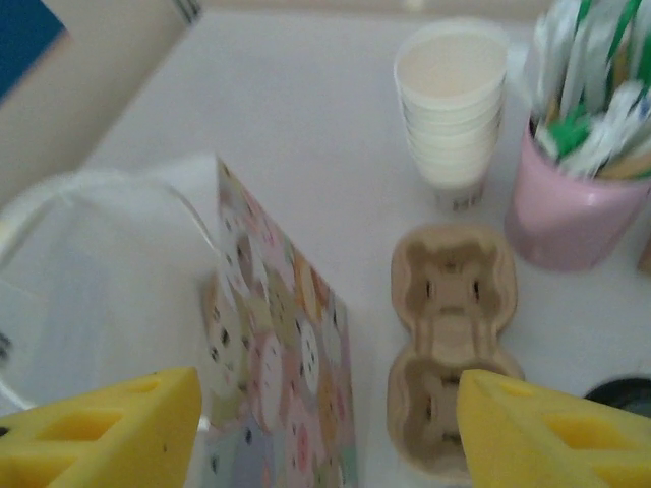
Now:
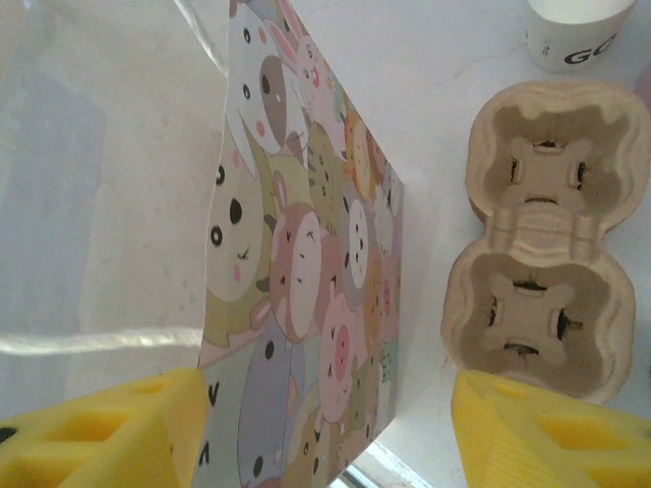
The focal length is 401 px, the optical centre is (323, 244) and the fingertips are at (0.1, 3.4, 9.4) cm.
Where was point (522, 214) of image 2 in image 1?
[437, 322]
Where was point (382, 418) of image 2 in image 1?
out of view
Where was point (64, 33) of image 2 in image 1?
[89, 221]
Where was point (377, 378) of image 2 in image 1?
[338, 479]
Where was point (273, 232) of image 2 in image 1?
[248, 350]
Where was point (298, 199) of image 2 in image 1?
[263, 326]
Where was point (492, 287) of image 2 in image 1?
[425, 385]
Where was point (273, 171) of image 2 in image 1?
[247, 309]
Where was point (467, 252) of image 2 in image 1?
[399, 358]
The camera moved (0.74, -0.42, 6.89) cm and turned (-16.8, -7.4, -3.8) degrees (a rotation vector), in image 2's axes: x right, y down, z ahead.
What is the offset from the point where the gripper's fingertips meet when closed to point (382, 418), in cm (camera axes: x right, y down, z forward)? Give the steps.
Match in image 1: out of view, so can't triangulate
Depth ≈ 28.7 cm
Right of the camera ≈ 4.3 cm
Down from the camera ≈ 12.6 cm
From the fingertips = (right, down, depth) - fingertips = (4.3, 12.6, 28.7) - (0.1, 3.4, 9.4) = (4.2, 9.2, 19.3) cm
Between the fingers? no
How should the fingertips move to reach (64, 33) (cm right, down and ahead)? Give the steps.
Match in image 1: (89, 221)
Lens distortion: small
Without the rotation = (89, 221) rotated by (16.8, 7.4, 3.8) degrees = (147, 89)
Parallax in x = 147 - 64 = 83 px
Pixels from centre = 147 - 323 = -176 px
Depth = (focal length * move right - pixels from centre * move ahead) / parallax = (401 * 0.74 - (-176) * 6.89) / 83 = (296.74 - (-1212.64)) / 83 = 1509.38 / 83 = 18.2 cm
Right of the camera ≈ -11.9 cm
Down from the camera ≈ -9.7 cm
From the fingertips = (right, down, depth) - fingertips = (-11.9, -9.7, 18.2) - (0.1, 3.4, 9.4) = (-12.0, -13.1, 8.8) cm
Between the fingers? no
